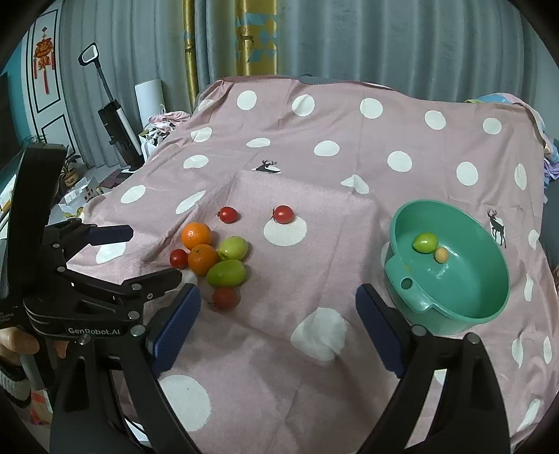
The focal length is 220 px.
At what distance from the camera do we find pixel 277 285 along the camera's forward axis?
270 mm

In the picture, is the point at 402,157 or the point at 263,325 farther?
the point at 402,157

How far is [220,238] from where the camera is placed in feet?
1.088

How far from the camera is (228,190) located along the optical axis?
393 millimetres

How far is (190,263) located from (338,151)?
45.0cm

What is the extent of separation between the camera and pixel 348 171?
1.542 ft

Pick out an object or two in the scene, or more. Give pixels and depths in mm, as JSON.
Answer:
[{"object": "bowl", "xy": [425, 242], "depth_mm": 281}]

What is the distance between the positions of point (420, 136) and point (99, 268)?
79.4 cm

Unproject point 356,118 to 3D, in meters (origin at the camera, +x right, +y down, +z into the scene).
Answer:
(0.216, -0.313, 0.526)

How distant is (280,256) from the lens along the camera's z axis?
0.306m

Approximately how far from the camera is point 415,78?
0.659m

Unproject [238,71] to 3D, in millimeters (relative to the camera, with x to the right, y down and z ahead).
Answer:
(-222, -819, 885)

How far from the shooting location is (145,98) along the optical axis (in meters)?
0.861

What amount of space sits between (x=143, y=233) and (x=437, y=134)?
0.738 metres

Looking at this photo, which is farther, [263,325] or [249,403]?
[263,325]

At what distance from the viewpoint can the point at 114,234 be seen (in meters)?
0.173

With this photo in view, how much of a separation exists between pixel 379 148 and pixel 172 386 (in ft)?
2.106

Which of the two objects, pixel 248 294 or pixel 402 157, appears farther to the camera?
pixel 402 157
